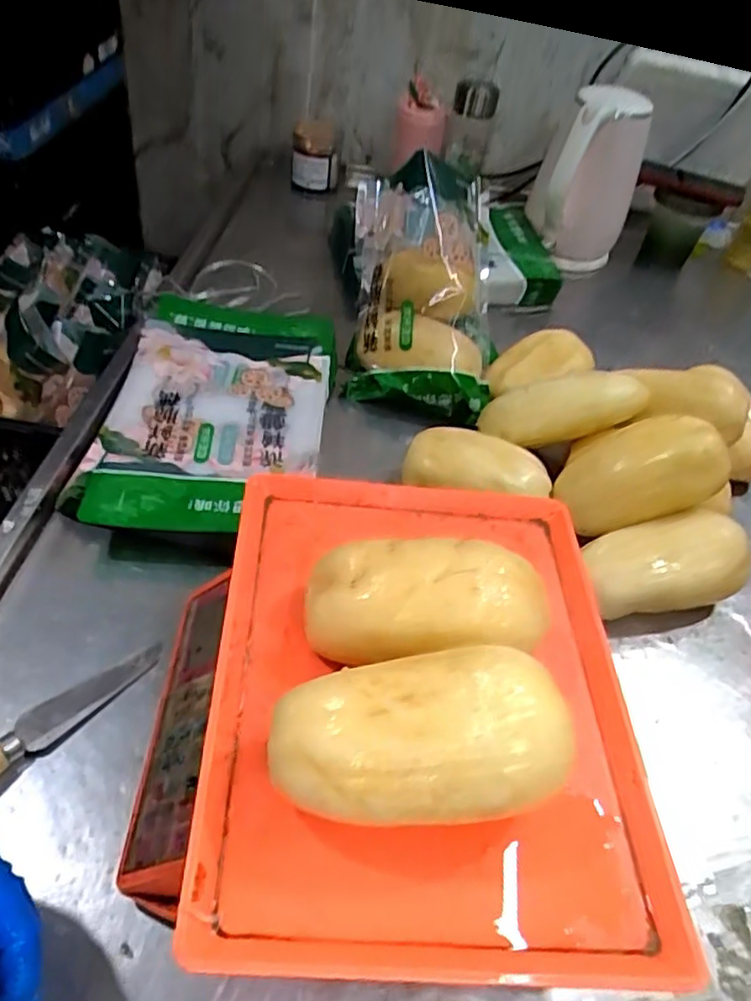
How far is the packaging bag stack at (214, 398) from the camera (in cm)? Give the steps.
Edges: (77, 467), (317, 467)
Actual size ≈ 24.8 cm
Apparent size = 317 − 77 = 240 px
Focal length ≈ 660 px
Depth = focal length × actual size ÷ apparent size = 660 × 24.8 ÷ 240 = 68.2 cm
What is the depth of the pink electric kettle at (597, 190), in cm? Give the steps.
Edges: (627, 88), (558, 267)
Actual size ≈ 29.6 cm
Apparent size = √((627 − 558)² + (267 − 88)²) = 192 px
Depth = focal length × actual size ÷ apparent size = 660 × 29.6 ÷ 192 = 101.8 cm
